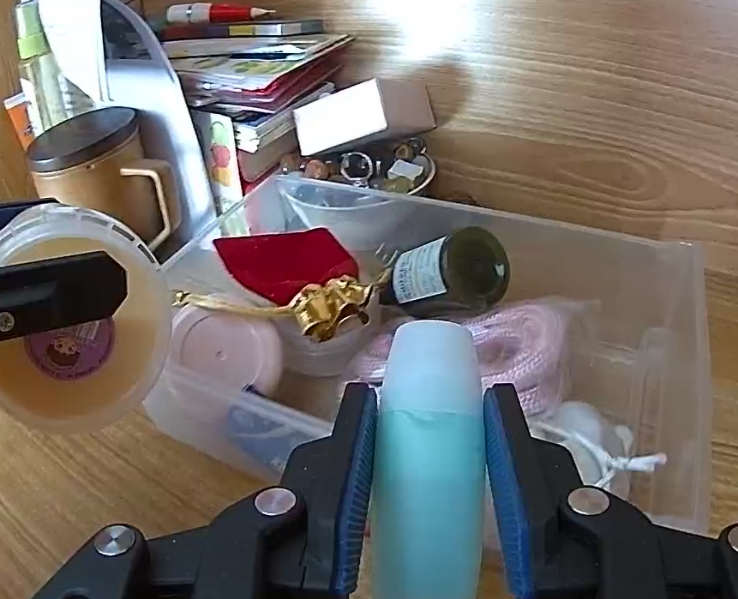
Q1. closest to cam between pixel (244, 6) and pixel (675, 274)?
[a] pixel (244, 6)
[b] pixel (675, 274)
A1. [b]

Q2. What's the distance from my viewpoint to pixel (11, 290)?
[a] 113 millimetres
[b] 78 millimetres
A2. [a]

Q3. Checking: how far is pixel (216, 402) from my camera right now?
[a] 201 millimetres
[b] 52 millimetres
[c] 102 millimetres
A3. [a]

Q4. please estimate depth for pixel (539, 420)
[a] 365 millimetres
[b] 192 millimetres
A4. [b]

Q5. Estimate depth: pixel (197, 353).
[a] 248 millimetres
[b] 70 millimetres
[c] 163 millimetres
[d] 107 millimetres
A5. [a]

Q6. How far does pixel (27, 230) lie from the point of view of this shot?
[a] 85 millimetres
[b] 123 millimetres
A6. [b]

